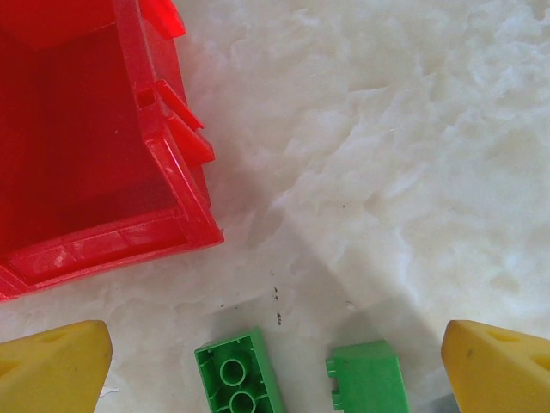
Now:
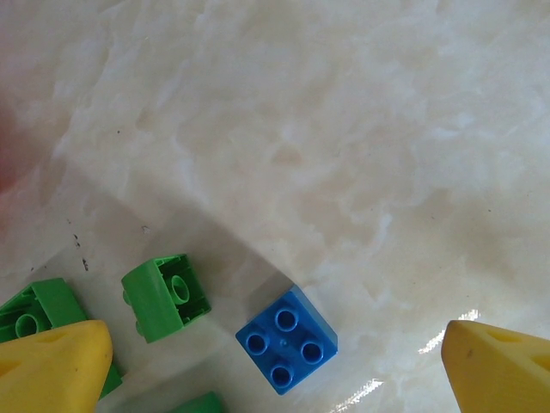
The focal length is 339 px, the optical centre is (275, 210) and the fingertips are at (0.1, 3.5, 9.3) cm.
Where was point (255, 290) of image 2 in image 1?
[446, 395]
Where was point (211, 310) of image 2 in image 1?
[407, 404]
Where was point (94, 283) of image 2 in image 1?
[283, 339]
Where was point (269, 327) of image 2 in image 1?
out of view
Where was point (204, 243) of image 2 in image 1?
[407, 336]
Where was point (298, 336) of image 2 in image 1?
out of view
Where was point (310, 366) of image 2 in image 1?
out of view
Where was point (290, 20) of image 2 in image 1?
[537, 160]
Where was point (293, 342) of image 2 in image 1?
out of view
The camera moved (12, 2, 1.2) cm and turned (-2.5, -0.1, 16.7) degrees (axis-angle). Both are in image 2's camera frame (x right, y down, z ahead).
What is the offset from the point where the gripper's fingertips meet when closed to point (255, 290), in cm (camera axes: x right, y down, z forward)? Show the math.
Match in image 1: (446, 395)
Lens distortion: small
Without the rotation = (446, 395) rotated by (2.5, 0.1, -16.7) degrees = (487, 321)
Disparity in x = 487 - 255 = 232 px
Pixels from centre = 487 - 275 = 212 px
Depth = (focal length × move right - pixels from centre × move ahead) / disparity = (339 × 12 - 212 × 1.2) / 232 = (4068 - 254.4) / 232 = 3813.6 / 232 = 16.4 cm
Right of the camera = (x - centre x) × depth / focal length = (255 - 275) × 16.4 / 339 = -1.0 cm
Down from the camera = (y - centre y) × depth / focal length = (290 - 210) × 16.4 / 339 = 3.9 cm
From the fingertips = (right, down, depth) - fingertips = (-1.0, 3.9, 16.4) - (0.1, 3.5, 9.3) = (-1.1, 0.4, 7.1) cm
Would closing now pinch that exact spot? no
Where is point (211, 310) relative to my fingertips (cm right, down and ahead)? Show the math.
Match in image 1: (407, 404)
Lens distortion: small
Without the rotation = (407, 404) rotated by (2.5, 0.1, -16.7) degrees = (452, 340)
Disparity in x = 452 - 211 = 241 px
Pixels from centre = 452 - 275 = 177 px
Depth = (focal length × move right - pixels from centre × move ahead) / disparity = (339 × 12 - 177 × 1.2) / 241 = (4068 - 212.4) / 241 = 3855.6 / 241 = 16.0 cm
Right of the camera = (x - centre x) × depth / focal length = (211 - 275) × 16.0 / 339 = -3.0 cm
Down from the camera = (y - centre y) × depth / focal length = (310 - 210) × 16.0 / 339 = 4.7 cm
From the fingertips = (right, down, depth) - fingertips = (-3.0, 4.7, 16.0) - (0.1, 3.5, 9.3) = (-3.1, 1.2, 6.7) cm
Would closing now pinch that exact spot? no
